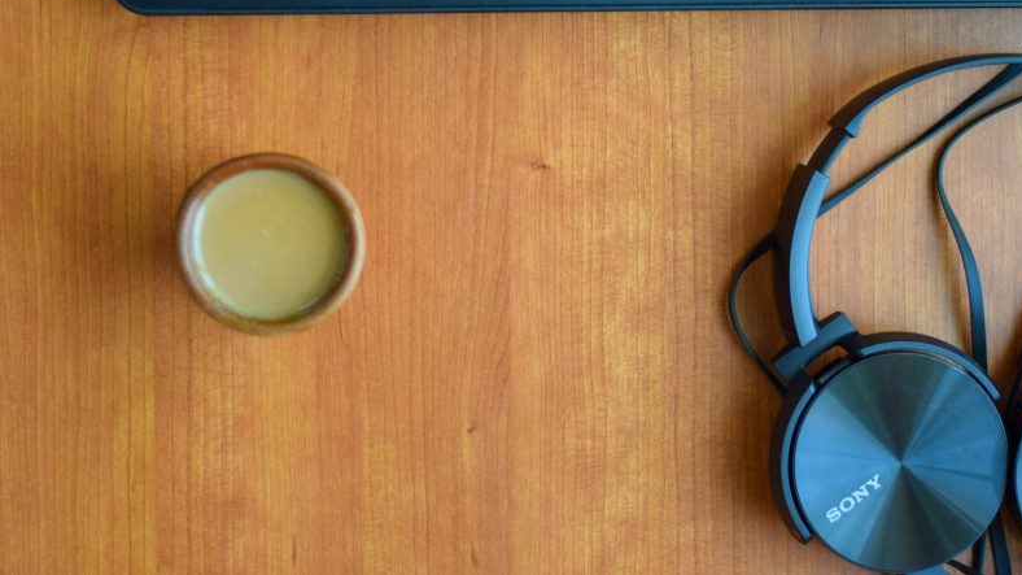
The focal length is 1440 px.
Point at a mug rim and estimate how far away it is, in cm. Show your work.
Location: (305, 313)
Edges: (175, 227), (363, 261)
Size in pixels = sqrt((363 - 175)^2 + (261 - 227)^2) = 191 px
Real size: about 6.2 cm
Depth = focal length * real size / size in pixels = 1440 * 6.2 / 191 = 46.7 cm
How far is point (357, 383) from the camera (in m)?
0.513
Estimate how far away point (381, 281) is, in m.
0.513
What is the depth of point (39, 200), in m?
0.512
